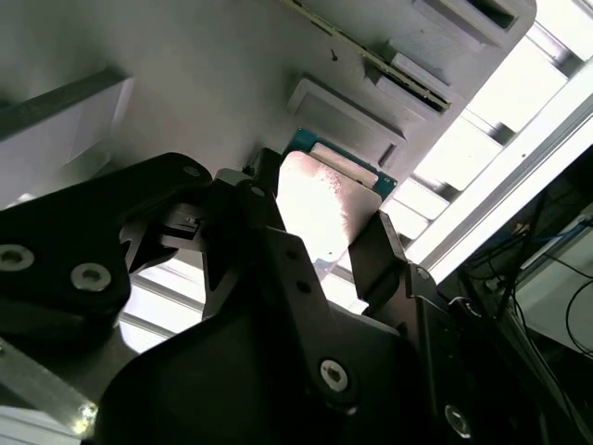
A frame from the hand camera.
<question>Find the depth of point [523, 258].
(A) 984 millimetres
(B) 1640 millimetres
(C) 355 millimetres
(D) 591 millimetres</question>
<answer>A</answer>
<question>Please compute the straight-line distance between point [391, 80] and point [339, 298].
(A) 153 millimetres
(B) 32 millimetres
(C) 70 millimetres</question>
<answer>A</answer>
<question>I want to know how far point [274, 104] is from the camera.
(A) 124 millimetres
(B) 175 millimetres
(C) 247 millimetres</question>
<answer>B</answer>
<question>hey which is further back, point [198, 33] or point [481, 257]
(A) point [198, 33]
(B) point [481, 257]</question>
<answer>B</answer>
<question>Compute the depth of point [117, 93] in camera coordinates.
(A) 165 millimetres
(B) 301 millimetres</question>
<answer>A</answer>
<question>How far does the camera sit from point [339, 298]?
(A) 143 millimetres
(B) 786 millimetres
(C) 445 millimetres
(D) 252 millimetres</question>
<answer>D</answer>
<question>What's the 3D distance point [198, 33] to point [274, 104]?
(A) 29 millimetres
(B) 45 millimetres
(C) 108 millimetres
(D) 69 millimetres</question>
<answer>B</answer>
